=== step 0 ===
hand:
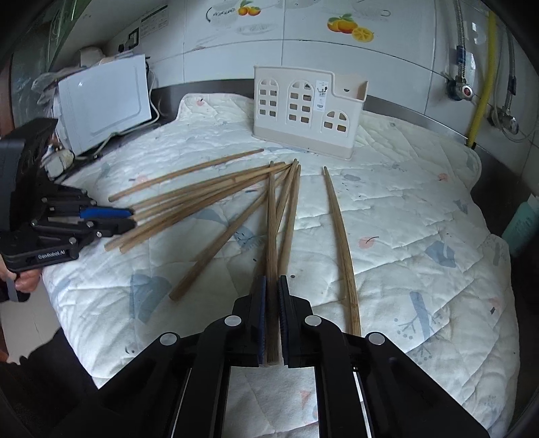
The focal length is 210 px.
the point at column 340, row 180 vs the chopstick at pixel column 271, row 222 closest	The chopstick at pixel column 271, row 222.
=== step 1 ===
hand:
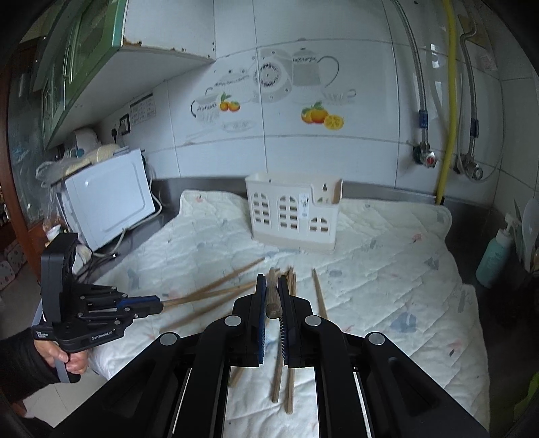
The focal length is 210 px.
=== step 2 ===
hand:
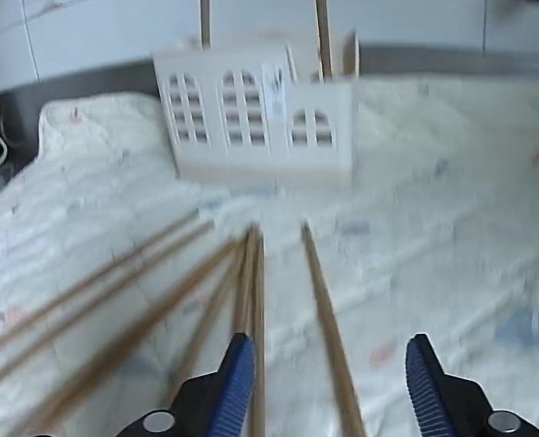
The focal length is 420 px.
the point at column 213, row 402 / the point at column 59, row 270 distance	31 cm.
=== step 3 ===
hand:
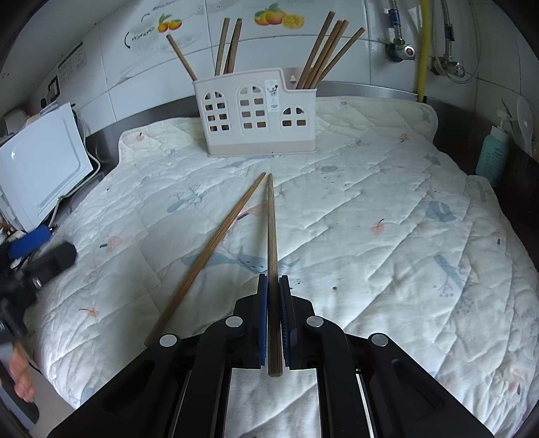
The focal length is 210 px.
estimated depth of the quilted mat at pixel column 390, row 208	20 cm.
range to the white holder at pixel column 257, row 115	30 cm.
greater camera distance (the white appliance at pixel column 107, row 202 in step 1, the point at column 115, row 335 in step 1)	The white appliance at pixel column 107, row 202 in step 1.
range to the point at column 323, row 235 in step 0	18 cm.
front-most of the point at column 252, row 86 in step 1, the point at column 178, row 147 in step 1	The point at column 252, row 86 in step 1.
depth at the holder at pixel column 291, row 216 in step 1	41 cm.
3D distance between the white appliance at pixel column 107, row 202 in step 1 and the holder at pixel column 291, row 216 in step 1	56 cm.
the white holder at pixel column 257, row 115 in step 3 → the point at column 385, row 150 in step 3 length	23 cm.
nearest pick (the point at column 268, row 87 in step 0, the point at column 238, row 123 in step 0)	The point at column 268, row 87 in step 0.
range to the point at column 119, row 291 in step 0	13 cm.
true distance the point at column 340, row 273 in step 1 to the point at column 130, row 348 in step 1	38 cm.
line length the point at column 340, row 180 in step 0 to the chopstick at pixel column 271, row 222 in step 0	13 cm.
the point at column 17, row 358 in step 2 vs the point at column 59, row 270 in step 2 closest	The point at column 17, row 358 in step 2.
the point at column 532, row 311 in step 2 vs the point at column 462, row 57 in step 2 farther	The point at column 462, row 57 in step 2.
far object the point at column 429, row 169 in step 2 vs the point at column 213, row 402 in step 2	The point at column 429, row 169 in step 2.
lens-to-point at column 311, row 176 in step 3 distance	27 cm.
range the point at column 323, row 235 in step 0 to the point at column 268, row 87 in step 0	28 cm.
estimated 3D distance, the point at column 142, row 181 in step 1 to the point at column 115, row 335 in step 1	61 cm.
